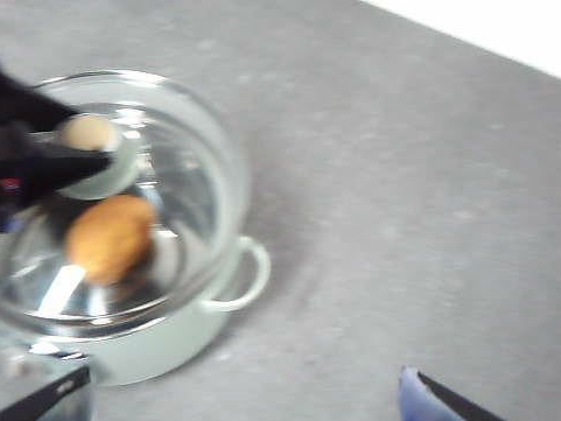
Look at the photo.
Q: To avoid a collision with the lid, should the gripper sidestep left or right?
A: right
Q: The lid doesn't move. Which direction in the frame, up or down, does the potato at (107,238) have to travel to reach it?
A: up
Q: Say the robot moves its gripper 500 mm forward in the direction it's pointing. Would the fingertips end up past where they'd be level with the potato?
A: yep
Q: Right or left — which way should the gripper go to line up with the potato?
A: left
